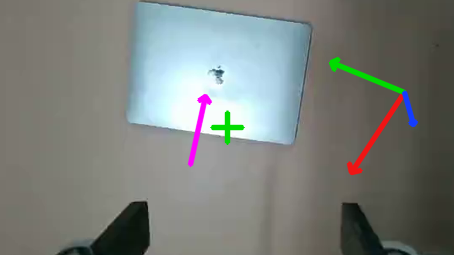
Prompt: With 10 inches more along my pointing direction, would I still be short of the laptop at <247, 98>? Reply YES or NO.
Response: YES

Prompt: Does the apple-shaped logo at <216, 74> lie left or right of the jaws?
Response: Left

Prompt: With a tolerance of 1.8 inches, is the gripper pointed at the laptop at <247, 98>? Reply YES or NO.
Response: YES

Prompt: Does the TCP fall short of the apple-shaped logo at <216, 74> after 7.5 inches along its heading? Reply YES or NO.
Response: YES

